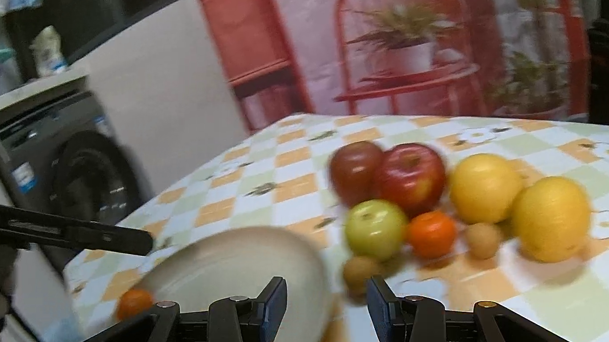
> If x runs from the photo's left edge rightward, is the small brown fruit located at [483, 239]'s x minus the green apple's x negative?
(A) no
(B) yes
(A)
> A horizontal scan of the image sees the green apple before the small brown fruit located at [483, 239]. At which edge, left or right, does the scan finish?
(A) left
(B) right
(B)
